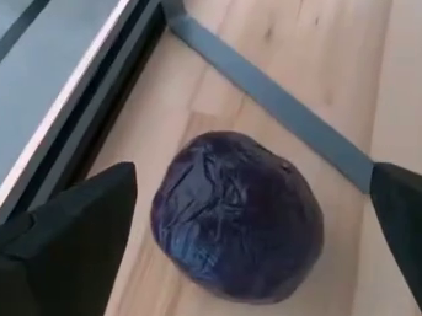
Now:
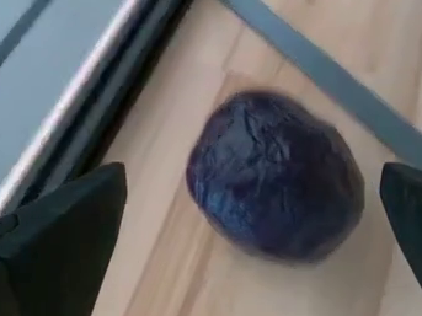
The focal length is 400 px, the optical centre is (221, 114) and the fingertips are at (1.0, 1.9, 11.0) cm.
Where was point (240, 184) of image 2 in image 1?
[201, 228]
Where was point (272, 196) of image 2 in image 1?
[232, 238]
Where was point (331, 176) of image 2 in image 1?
[288, 214]
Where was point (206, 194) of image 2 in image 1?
[169, 240]
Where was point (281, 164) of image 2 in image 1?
[239, 206]
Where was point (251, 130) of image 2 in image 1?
[210, 174]
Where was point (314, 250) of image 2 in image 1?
[277, 288]
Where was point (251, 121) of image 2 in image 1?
[210, 164]
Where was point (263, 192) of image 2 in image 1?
[224, 235]
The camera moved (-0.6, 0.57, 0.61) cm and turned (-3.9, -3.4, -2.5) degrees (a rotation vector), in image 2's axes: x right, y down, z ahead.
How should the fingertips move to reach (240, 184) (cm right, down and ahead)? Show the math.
Same point in image 1: (201, 228)
Lens distortion: small
Without the rotation = (201, 228) rotated by (3.9, 3.4, 2.5) degrees = (221, 198)
Parallax in x = 221 - 240 = -19 px
Pixels from centre = 221 - 221 = 0 px
Depth = (focal length · move right - pixels from centre · move ahead) / parallax = (400 · (-0.6) - 0 · 0.61) / (-19) = (-240 - 0) / (-19) = -240 / (-19) = 12.6 cm
Right of the camera = (x - centre x) · depth / focal length = (240 - 221) · 12.6 / 400 = 0.6 cm
Down from the camera = (y - centre y) · depth / focal length = (184 - 114) · 12.6 / 400 = 2.2 cm
From the fingertips = (right, down, depth) - fingertips = (0.6, 2.2, 12.6) - (1.0, 1.9, 11.0) = (-0.4, 0.3, 1.6) cm
Between the fingers? maybe
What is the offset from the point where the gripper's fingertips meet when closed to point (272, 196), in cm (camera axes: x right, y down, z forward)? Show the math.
Same point in image 1: (232, 238)
Lens distortion: small
Without the rotation = (232, 238) rotated by (3.9, 3.4, 2.5) degrees = (251, 210)
Parallax in x = 251 - 272 = -21 px
Pixels from centre = 251 - 221 = 30 px
Depth = (focal length · move right - pixels from centre · move ahead) / parallax = (400 · (-0.6) - 30 · 0.61) / (-21) = (-240 - 18.3) / (-21) = -258.3 / (-21) = 12.3 cm
Right of the camera = (x - centre x) · depth / focal length = (272 - 221) · 12.3 / 400 = 1.6 cm
Down from the camera = (y - centre y) · depth / focal length = (196 - 114) · 12.3 / 400 = 2.5 cm
From the fingertips = (right, down, depth) - fingertips = (1.6, 2.5, 12.3) - (1.0, 1.9, 11.0) = (0.6, 0.6, 1.3) cm
Between the fingers? maybe
